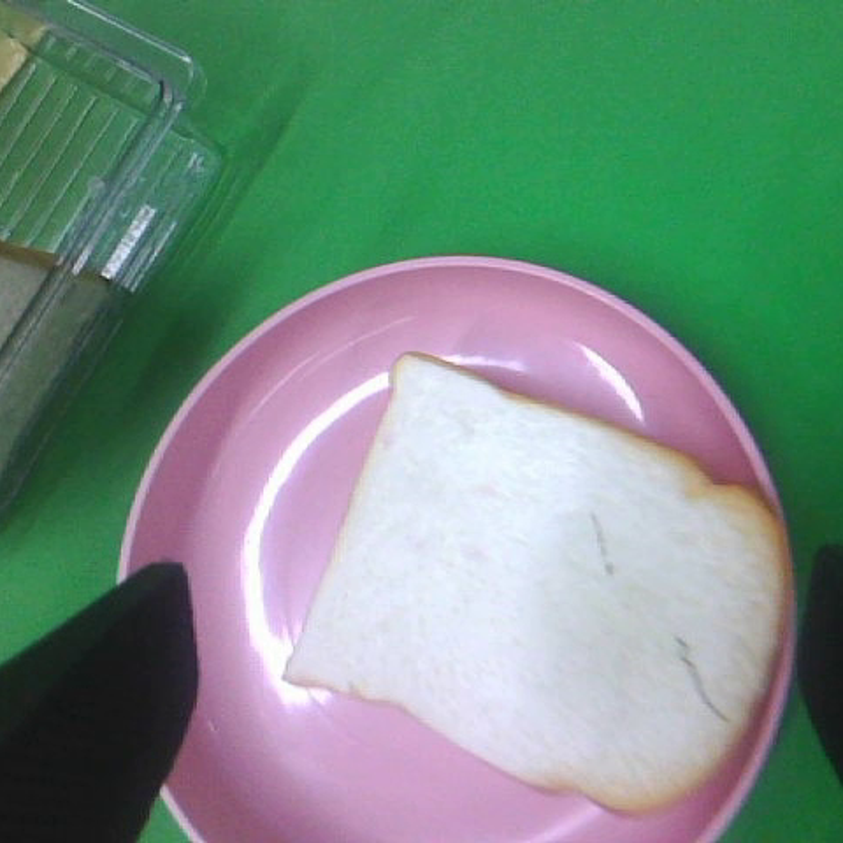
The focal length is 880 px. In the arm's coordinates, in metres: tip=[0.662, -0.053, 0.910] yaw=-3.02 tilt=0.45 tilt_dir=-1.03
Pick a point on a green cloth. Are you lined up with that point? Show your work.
Green cloth: at (810, 180)
Going straight down, the gripper lands at: (570, 518)
Error right in the image ≈ 0.077 m
Error up in the image ≈ 0.108 m
Image right, in the arm's axes = (cos(yaw), sin(yaw)) = (cos(-3.02), sin(-3.02)) = (-0.993, -0.121)
Image up, in the arm's axes = (-sin(yaw), cos(yaw)) = (0.121, -0.993)
Move = error right · image right + error up · image up = 0.077 · (-0.993, -0.121) + 0.108 · (0.121, -0.993) = (-0.063, -0.117) m
Target = tip + move = (0.662, -0.053) + (-0.063, -0.117) = (0.599, -0.170) m
Length of the move = √((-0.063)² + (-0.117)²) = 0.133 m
Lined up (within 0.02 m)? 0.133 ≥ 0.02, so no
